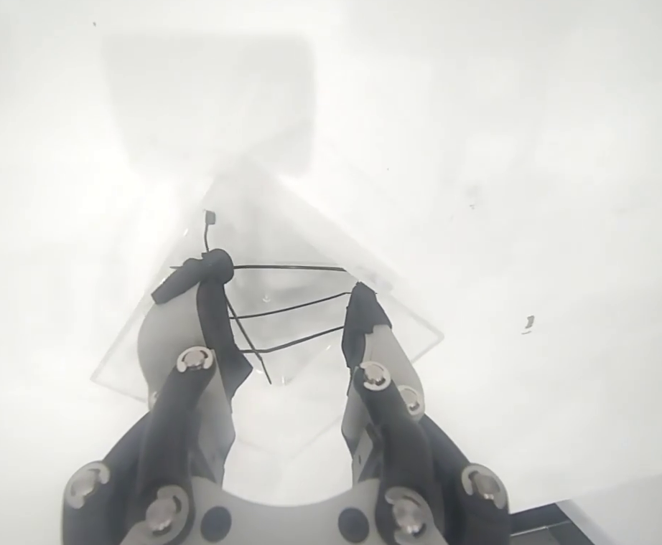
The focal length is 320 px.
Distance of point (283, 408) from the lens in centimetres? 18.7
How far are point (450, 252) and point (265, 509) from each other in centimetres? 12.8
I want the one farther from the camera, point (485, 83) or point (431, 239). point (431, 239)
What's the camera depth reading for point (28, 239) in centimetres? 12.1
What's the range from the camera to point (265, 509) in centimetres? 5.7
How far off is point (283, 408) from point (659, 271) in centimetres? 20.1
